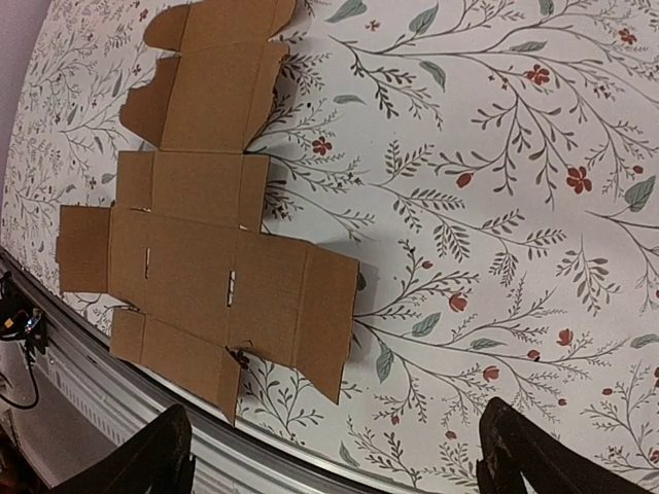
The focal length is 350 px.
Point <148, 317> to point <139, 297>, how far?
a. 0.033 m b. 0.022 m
b. 0.022 m
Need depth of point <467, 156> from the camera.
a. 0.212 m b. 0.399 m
a. 0.212 m
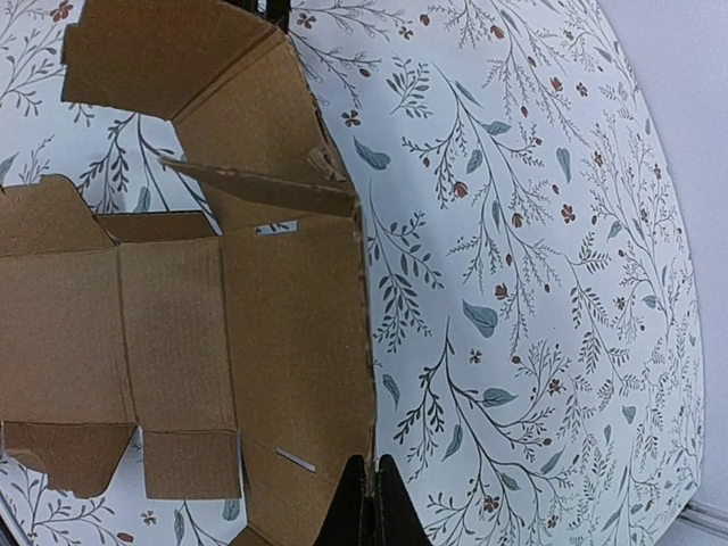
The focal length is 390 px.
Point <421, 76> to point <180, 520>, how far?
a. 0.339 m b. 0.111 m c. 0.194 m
a. 0.339 m
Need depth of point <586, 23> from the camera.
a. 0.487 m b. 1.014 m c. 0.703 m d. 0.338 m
d. 0.338 m
